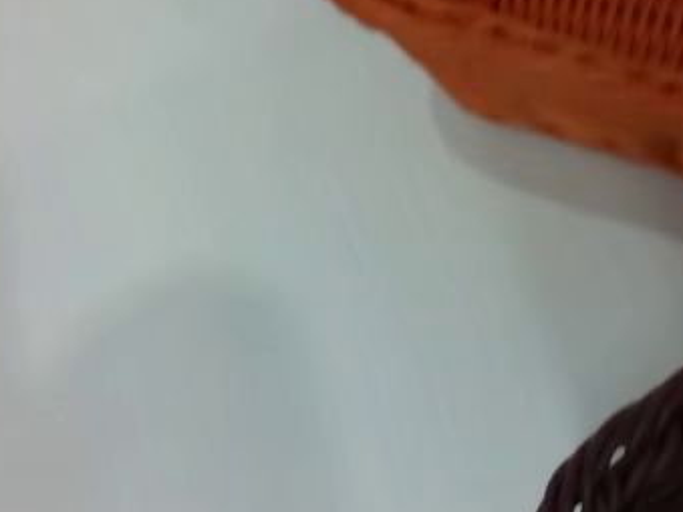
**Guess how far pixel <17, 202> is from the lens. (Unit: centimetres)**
The range from the camera to pixel <17, 202> is 41.1 centimetres.

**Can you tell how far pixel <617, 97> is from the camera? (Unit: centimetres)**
Pixel <617, 97> has a depth from the camera of 30.3 centimetres.

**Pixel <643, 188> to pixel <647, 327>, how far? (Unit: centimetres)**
Pixel <643, 188> and pixel <647, 327> are 4.8 centimetres apart.

